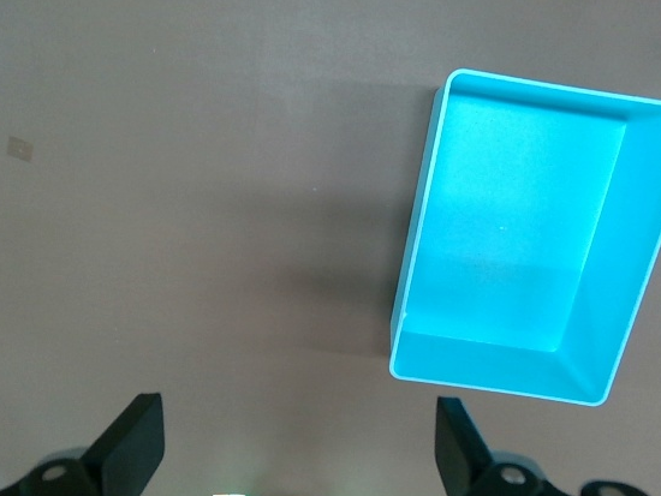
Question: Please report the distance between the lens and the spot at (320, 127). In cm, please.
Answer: 52.9

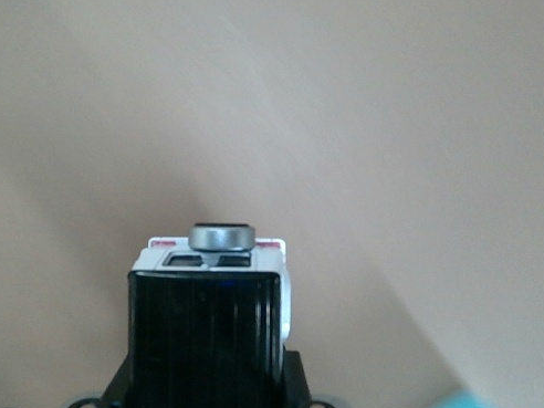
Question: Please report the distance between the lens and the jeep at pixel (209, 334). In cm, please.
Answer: 12.0

